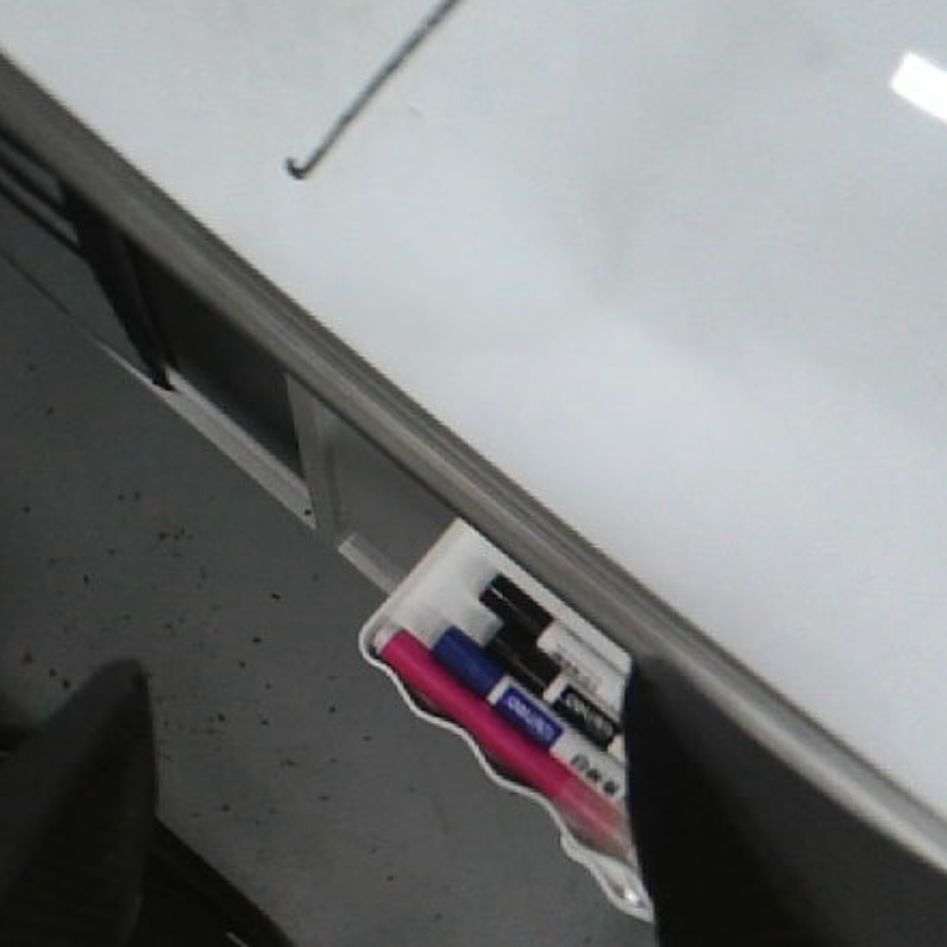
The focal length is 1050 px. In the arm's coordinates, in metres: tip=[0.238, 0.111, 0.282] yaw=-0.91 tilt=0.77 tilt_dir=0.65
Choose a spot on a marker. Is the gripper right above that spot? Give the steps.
Marker: at (604, 825)
Going straight down, the gripper lands at: (402, 893)
Error right in the image: about 0.078 m
Error up in the image: about 0.011 m
Image right, in the arm's axes = (cos(yaw), sin(yaw)) = (cos(-0.91), sin(-0.91)) = (0.614, -0.790)
Image up, in the arm's axes = (-sin(yaw), cos(yaw)) = (0.790, 0.614)
Move = error right * image right + error up * image up = 0.078 * (0.614, -0.790) + 0.011 * (0.790, 0.614) = (0.057, -0.055) m
New position = tip + move = (0.238, 0.111) + (0.057, -0.055) = (0.295, 0.056) m
Length of the move = sqrt(0.057^2 + (-0.055)^2) = 0.079 m
Lined up (within 0.02 m)? 0.079 >= 0.02, so no
